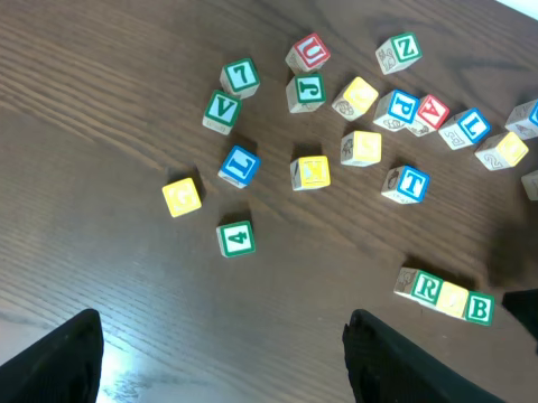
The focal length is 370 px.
Q1. Am I, at my fingertips, closer than 8 inches to the plain yellow cube seen at [311, 174]?
[A] Yes
[B] No
A1. B

